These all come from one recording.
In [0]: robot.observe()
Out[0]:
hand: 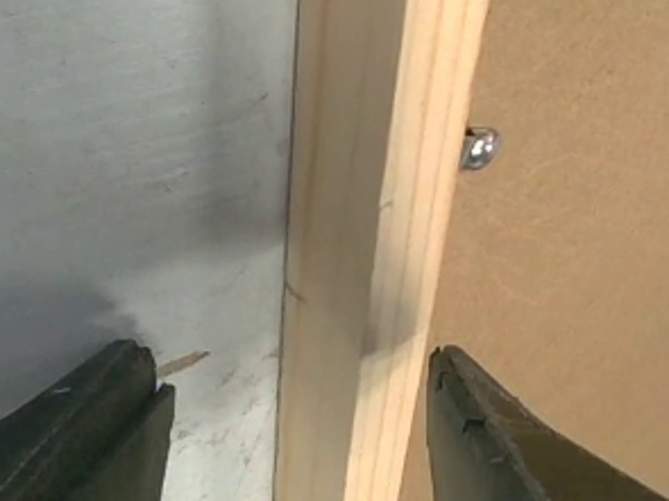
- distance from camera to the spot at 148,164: 5.1 inches
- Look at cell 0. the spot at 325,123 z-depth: 5.5 inches
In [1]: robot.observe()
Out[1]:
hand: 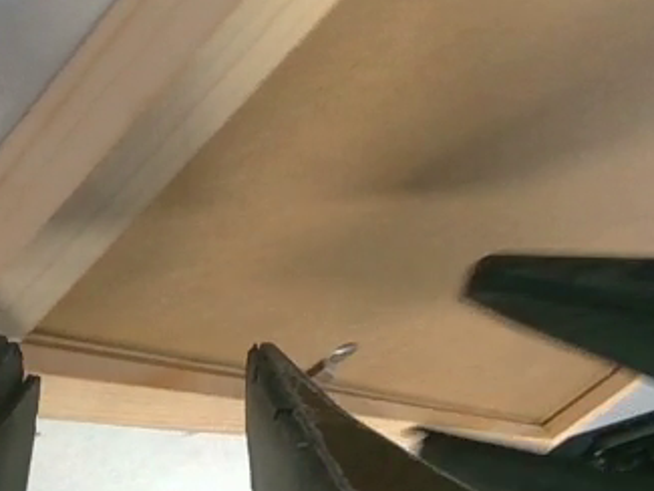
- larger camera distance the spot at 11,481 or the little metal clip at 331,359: the little metal clip at 331,359
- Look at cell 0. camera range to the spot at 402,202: 5.7 inches
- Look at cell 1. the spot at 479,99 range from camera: 7.6 inches
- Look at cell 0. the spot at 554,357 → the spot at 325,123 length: 4.6 inches
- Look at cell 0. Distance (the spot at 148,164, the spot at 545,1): 2.8 inches
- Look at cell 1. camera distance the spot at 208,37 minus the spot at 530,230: -5.3 inches
